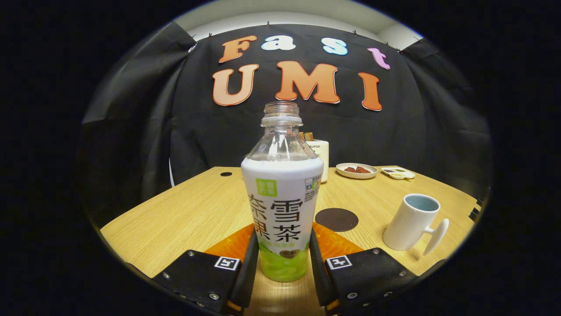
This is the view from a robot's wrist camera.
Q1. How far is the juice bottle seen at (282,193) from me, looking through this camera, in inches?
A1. Around 3.2 inches

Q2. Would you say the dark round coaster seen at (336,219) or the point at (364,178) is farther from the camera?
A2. The point at (364,178)

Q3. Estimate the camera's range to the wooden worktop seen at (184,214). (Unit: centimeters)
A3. Around 24.1 centimeters

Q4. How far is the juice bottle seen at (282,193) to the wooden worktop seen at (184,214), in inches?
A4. Around 11.6 inches

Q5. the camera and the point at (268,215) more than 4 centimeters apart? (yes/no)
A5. Yes

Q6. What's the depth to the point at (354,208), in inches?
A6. Around 11.0 inches

